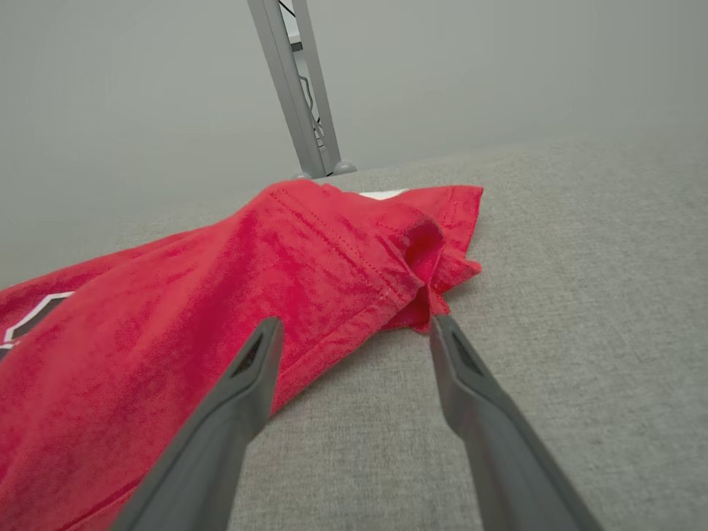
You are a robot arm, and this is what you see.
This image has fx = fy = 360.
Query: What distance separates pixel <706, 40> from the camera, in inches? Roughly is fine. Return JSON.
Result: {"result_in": 18}
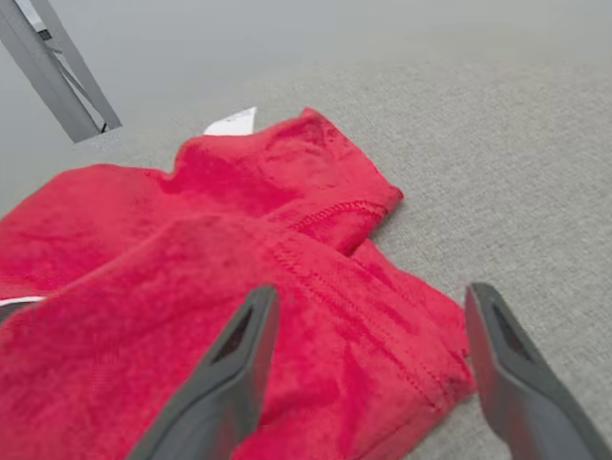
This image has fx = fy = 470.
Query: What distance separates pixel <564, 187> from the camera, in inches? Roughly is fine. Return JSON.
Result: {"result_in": 7}
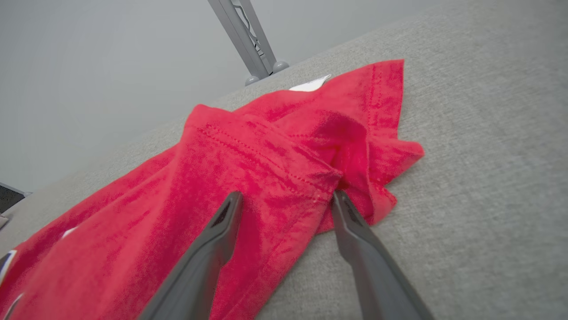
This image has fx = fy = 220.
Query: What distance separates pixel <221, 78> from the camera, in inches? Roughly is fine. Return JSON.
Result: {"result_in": 20}
